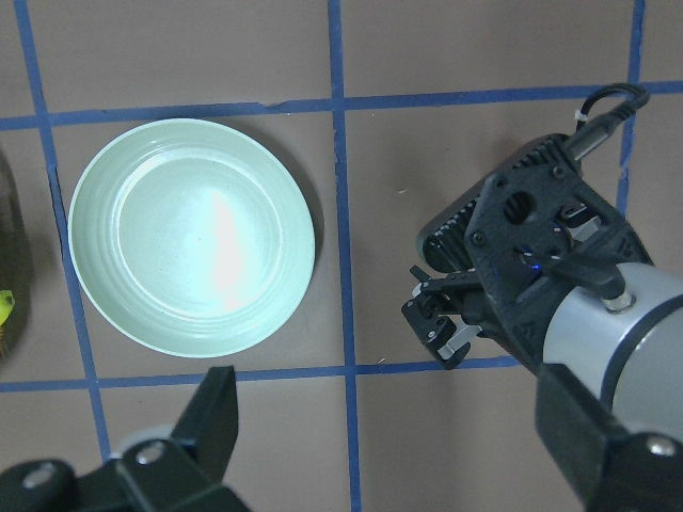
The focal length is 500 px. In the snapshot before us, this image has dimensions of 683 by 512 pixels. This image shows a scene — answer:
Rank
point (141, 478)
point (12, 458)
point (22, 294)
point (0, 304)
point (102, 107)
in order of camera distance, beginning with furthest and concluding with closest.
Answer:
point (12, 458), point (22, 294), point (102, 107), point (0, 304), point (141, 478)

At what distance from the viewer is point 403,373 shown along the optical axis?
472mm

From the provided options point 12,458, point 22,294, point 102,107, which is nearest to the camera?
point 102,107

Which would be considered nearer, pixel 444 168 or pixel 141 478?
pixel 141 478

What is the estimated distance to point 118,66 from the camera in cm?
39.4

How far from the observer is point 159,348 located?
1.429 ft

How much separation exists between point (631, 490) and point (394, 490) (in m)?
0.473

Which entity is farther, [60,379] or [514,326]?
[60,379]

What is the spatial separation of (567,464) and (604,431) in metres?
0.021

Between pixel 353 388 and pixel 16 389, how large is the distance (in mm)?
318

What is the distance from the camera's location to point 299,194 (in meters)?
0.405

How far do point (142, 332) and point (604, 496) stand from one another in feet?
1.380

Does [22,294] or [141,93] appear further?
[22,294]

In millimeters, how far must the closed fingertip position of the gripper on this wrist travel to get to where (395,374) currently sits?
323

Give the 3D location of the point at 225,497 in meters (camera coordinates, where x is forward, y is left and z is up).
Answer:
(0.079, 0.020, -0.038)

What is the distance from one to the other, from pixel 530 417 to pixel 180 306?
0.349 m

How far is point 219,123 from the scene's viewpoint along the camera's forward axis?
16.02 inches

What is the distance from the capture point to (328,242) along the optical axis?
0.436 metres

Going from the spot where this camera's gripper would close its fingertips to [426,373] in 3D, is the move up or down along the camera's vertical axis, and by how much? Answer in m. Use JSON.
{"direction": "down", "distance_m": 0.074}

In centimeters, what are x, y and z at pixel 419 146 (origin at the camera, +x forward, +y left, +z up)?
(41.5, -5.8, 9.0)

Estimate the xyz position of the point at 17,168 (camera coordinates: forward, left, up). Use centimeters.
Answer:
(41.4, 27.7, 7.2)

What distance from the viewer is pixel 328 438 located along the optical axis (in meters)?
0.489

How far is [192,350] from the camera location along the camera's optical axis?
17.22 inches

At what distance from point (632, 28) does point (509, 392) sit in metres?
0.331

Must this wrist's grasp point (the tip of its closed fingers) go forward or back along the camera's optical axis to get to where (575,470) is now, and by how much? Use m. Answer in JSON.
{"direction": "back", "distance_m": 0.040}

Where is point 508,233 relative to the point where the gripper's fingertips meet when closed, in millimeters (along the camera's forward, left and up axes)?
(64, -59, 48)

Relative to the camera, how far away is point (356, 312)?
1.488ft
